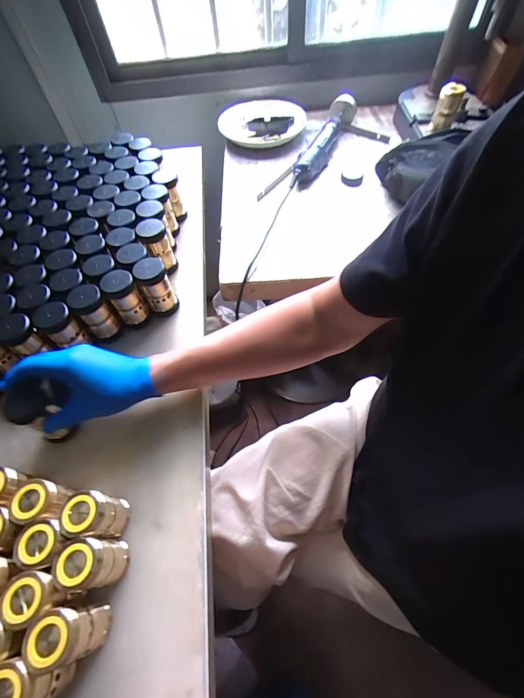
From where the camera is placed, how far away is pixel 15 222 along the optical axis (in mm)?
534

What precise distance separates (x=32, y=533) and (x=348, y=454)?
0.358m

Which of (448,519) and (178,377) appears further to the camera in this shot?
(178,377)

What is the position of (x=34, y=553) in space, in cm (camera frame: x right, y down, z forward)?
(-20.6, 18.5, 29.8)

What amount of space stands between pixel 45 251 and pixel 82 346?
0.213 m

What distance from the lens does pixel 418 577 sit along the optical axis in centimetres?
33.3

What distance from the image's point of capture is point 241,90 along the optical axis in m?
0.758

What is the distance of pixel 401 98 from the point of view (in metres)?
0.736

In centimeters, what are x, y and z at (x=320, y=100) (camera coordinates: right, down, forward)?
(14.4, -61.3, 81.4)

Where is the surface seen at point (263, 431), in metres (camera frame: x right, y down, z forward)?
(0.007, 0.298, 1.193)

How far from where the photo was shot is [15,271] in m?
0.475

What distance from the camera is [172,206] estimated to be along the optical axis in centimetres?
60.1

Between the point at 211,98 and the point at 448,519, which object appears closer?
the point at 448,519

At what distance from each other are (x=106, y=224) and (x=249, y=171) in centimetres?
36.1

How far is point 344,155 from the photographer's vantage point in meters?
0.723

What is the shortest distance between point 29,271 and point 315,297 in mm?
404

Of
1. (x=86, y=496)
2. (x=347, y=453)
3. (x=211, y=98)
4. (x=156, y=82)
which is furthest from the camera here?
(x=211, y=98)

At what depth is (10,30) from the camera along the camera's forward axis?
67.6cm

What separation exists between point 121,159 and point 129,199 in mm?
124

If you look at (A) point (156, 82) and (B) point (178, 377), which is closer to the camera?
(B) point (178, 377)

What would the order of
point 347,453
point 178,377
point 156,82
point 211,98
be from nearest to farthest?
point 178,377, point 347,453, point 156,82, point 211,98

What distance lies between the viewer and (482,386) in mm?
264

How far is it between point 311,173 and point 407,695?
1232mm
